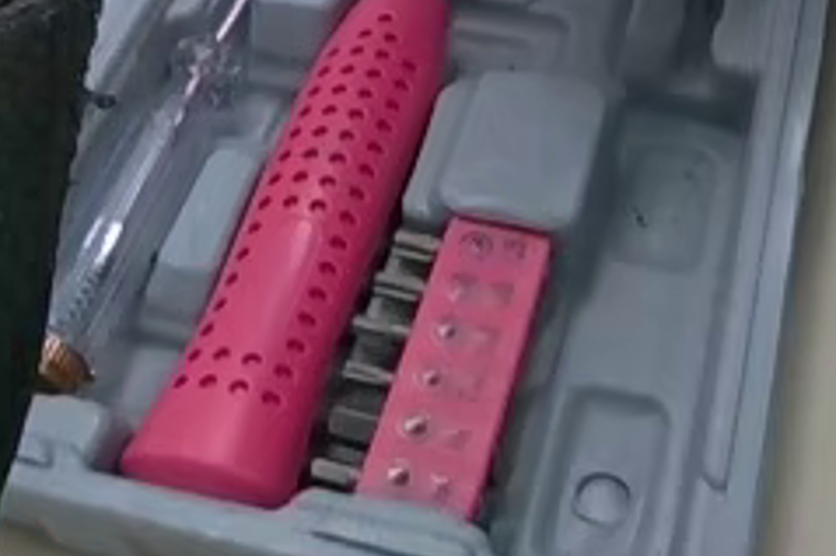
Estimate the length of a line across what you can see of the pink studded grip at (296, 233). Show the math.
Actual size ≈ 2.2 cm
Edges: (246, 209), (375, 271)
Size in the image = √((375 − 246)² + (271 − 209)²) = 143 px
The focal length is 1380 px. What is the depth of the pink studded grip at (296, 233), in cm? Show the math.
Depth = focal length × actual size / size in the image = 1380 × 2.2 / 143 = 21.2 cm
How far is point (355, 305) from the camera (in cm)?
20.4
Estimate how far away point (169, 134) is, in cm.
22.3
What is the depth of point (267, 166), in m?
0.214
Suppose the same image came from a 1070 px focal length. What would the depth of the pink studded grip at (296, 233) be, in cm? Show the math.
Depth = focal length × actual size / size in the image = 1070 × 2.2 / 143 = 16.5 cm
